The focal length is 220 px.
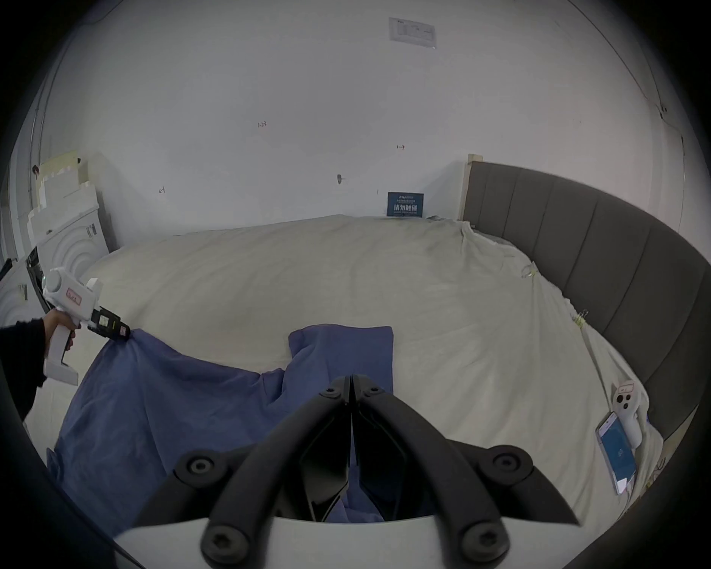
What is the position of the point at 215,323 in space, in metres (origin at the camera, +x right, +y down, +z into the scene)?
(-0.263, 0.073, 0.343)

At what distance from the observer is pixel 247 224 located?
0.944m

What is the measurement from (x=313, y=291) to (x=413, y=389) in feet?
0.884

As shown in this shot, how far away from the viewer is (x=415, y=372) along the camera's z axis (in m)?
0.275

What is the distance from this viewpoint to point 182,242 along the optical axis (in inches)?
29.22

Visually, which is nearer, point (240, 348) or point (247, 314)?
point (240, 348)

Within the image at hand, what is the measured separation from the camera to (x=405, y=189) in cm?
92.3

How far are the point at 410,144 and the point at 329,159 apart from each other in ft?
1.207

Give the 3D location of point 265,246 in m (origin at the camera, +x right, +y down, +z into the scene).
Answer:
(-0.286, -0.121, 0.640)

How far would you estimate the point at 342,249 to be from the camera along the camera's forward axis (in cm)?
60.8

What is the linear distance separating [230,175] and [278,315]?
0.842 metres

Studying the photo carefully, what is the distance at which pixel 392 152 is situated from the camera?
2.720ft

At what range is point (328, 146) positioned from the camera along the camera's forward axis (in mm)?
799

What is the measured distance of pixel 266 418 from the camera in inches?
8.16

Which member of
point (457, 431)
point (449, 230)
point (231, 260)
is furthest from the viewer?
point (449, 230)

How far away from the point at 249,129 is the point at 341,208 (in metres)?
0.575

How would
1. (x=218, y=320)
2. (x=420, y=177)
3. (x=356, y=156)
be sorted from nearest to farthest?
(x=218, y=320) < (x=356, y=156) < (x=420, y=177)

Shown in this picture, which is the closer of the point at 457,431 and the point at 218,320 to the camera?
the point at 457,431

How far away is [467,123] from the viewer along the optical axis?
0.745m

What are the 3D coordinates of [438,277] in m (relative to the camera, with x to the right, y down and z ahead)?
(0.189, -0.016, 0.468)

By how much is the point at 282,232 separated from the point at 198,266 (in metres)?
0.335

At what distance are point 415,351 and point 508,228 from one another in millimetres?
580

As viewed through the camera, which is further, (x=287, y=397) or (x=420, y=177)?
(x=420, y=177)
